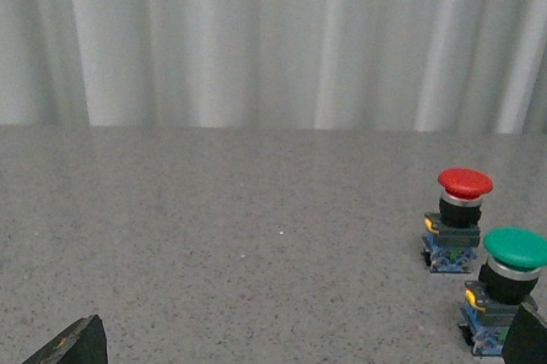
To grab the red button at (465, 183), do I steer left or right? right
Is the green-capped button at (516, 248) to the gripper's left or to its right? right
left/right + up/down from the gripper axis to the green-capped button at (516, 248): right 0.14m; down 0.08m
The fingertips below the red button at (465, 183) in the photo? yes
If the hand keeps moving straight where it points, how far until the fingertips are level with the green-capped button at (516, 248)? approximately 0.15m
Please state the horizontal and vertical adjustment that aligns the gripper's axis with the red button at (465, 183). right 0.14m; down 0.08m
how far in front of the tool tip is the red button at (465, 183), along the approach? approximately 0.24m
